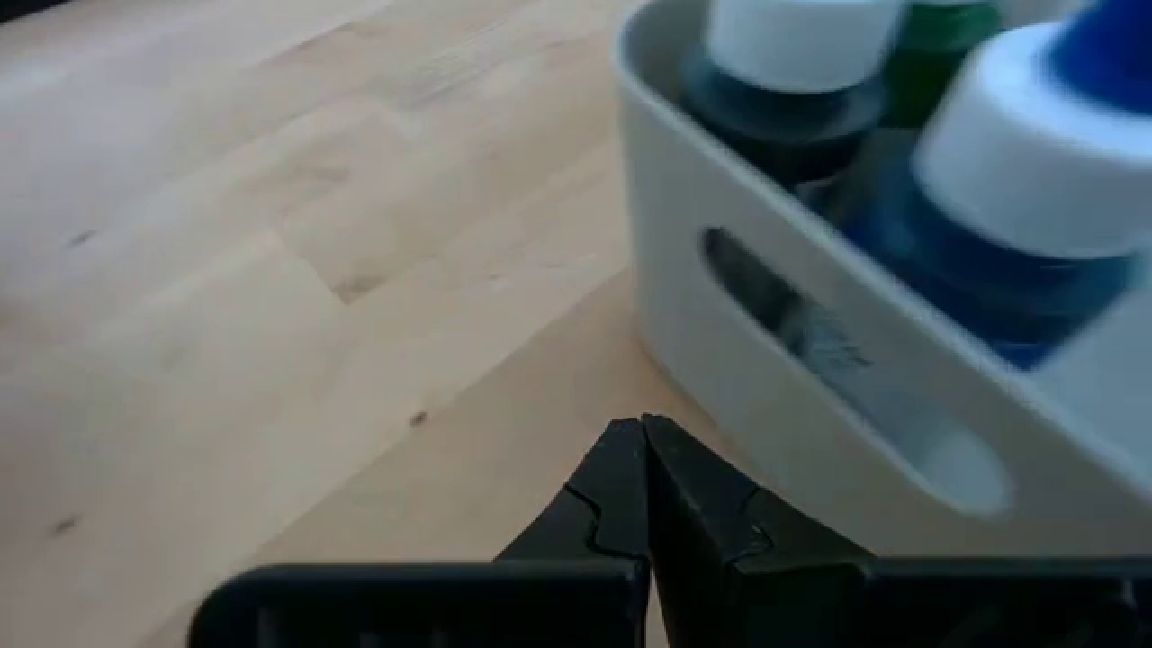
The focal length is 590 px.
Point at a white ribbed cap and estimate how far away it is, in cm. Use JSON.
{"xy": [794, 45], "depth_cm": 8.8}
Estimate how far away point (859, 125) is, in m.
0.094
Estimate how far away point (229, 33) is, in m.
0.263
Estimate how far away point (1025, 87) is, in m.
0.072
